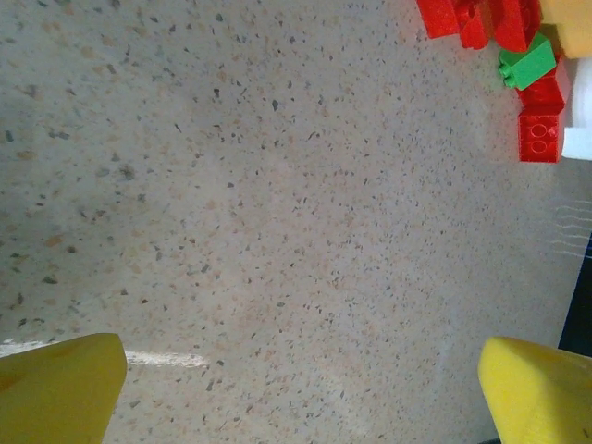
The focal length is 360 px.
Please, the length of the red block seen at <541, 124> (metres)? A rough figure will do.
approximately 0.05 m

